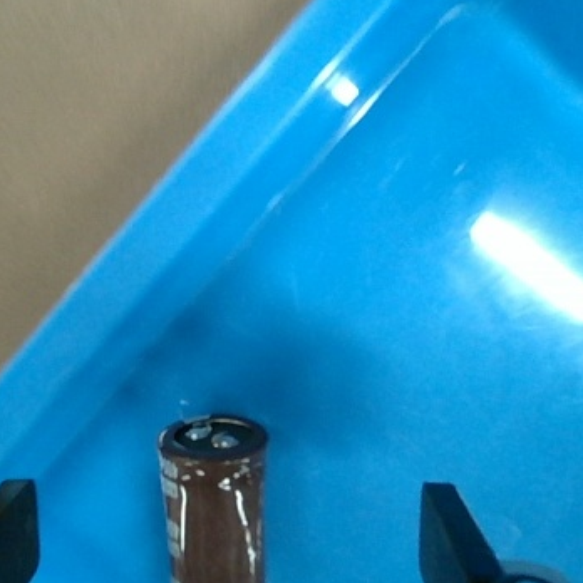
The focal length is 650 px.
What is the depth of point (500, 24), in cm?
16.5
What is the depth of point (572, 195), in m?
0.172
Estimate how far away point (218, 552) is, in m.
0.164
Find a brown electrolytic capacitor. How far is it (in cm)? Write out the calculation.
Location: (216, 568)
Endpoints: (168, 540), (263, 540)
Size in pixels = 263 - 168 = 95 px
True size ≈ 2.4 cm
Depth = focal length * true size / size in pixels = 650 * 2.4 / 95 = 16.4 cm
